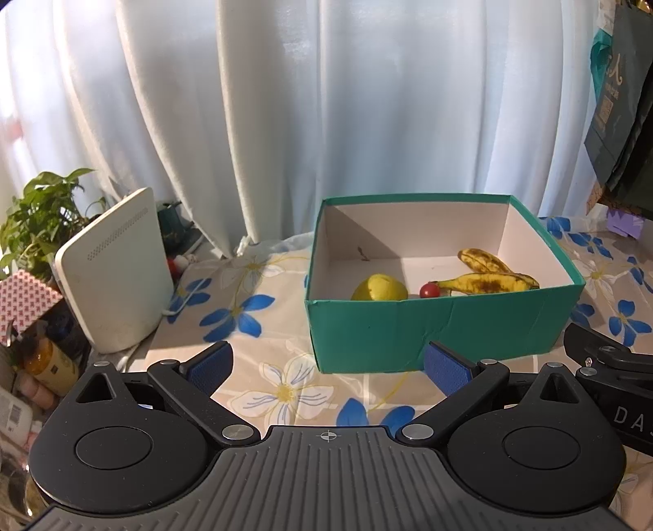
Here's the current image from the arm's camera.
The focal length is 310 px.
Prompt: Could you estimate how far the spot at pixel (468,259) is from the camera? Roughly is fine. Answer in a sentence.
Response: The distance between the lens and the spot at pixel (468,259) is 41 centimetres.

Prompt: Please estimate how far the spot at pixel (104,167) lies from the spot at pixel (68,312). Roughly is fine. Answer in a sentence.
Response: From the spot at pixel (104,167) to the spot at pixel (68,312) it is 32 centimetres.

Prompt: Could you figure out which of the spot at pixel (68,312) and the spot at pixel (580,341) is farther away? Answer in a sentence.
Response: Seen from the camera, of the spot at pixel (68,312) and the spot at pixel (580,341) the further one is the spot at pixel (68,312).

